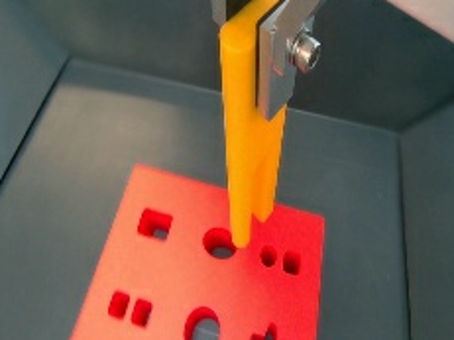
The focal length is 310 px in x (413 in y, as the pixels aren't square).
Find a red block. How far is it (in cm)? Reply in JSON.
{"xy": [158, 278], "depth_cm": 31.7}
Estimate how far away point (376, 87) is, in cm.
42.2
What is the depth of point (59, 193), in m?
0.410
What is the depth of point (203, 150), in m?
0.439
